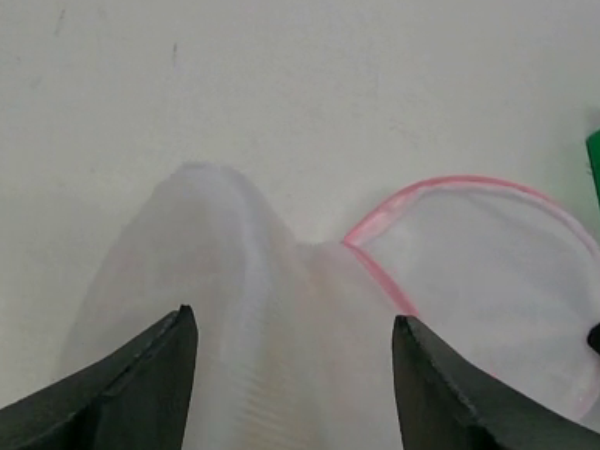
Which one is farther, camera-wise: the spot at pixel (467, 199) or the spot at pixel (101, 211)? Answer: The spot at pixel (467, 199)
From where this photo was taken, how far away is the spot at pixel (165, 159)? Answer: 0.347 m
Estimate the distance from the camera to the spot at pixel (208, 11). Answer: 0.395 m
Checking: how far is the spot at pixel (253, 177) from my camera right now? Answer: 0.371 m
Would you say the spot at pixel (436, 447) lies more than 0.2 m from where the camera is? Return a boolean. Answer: False
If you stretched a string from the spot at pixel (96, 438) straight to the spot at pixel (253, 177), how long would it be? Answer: 0.293 m
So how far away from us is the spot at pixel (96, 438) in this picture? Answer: 0.084 m
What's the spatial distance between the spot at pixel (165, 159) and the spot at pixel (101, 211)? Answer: 0.049 m
